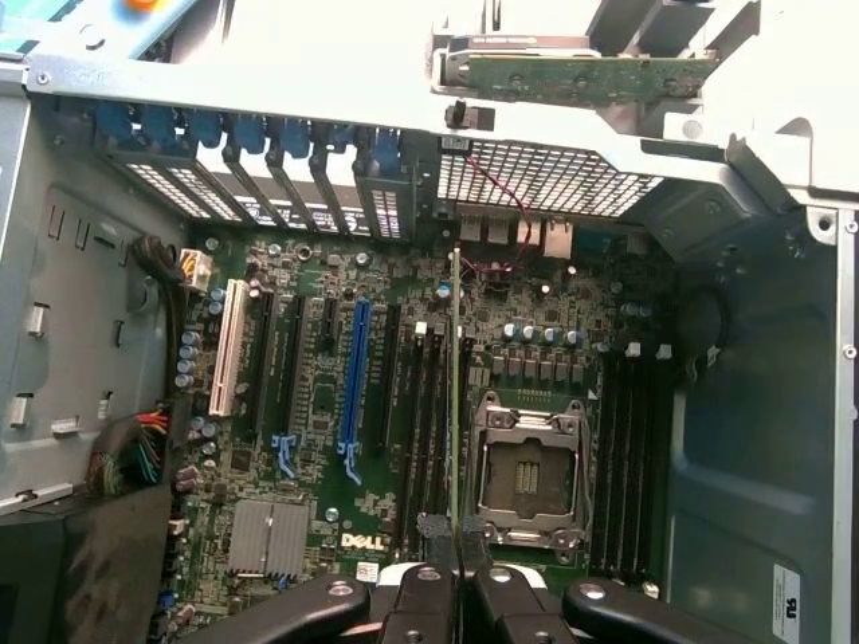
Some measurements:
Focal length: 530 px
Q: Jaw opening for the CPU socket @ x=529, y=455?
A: 7.2cm
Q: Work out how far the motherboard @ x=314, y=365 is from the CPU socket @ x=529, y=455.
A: 15.0cm
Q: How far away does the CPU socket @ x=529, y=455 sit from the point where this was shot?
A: 33.8cm
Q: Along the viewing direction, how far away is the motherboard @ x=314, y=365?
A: 34.5cm
